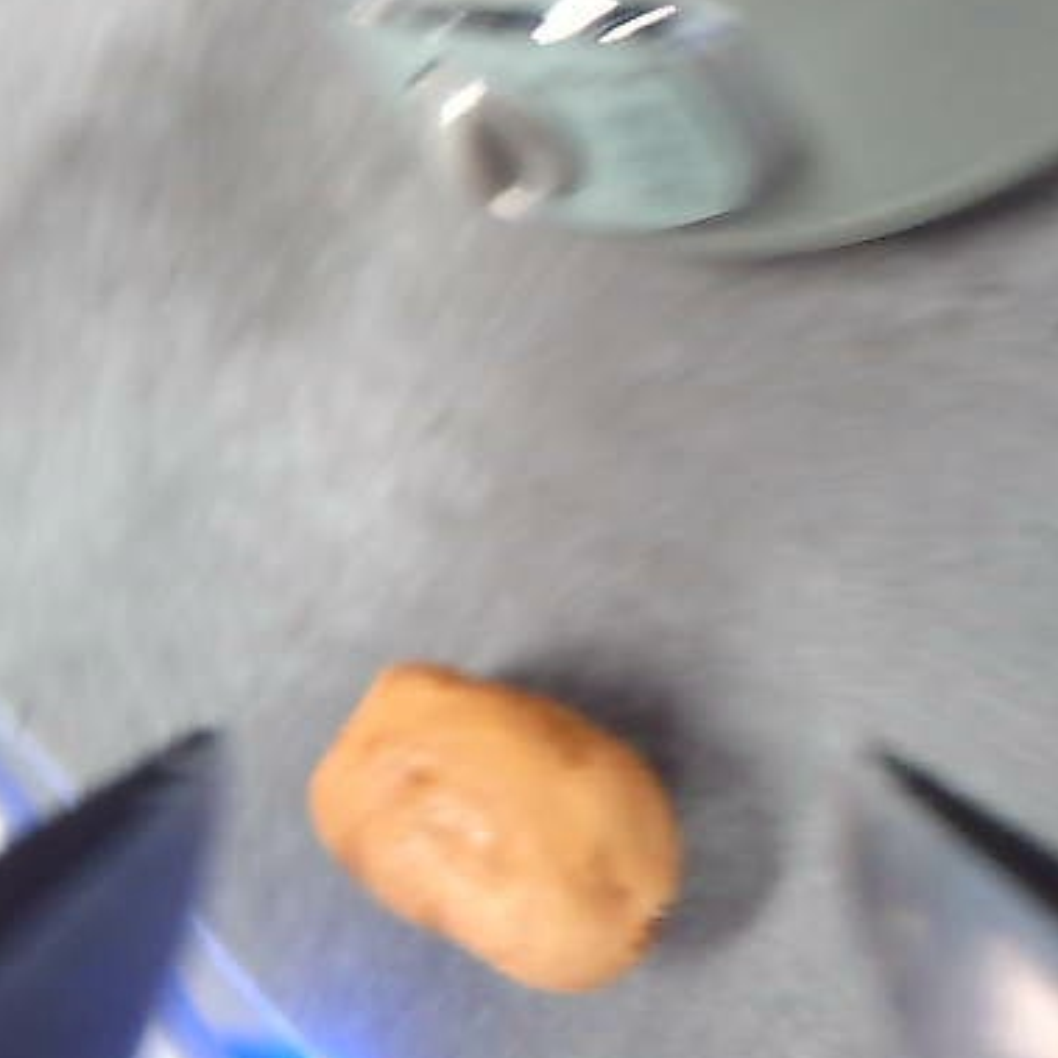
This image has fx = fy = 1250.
### At what distance from the camera does the pot appear (cm)?
24.4 cm

### Tell me how wide the potato is. (Unit: cm)
5.6 cm

### wondering how long the potato is
(Unit: cm)
8.8 cm

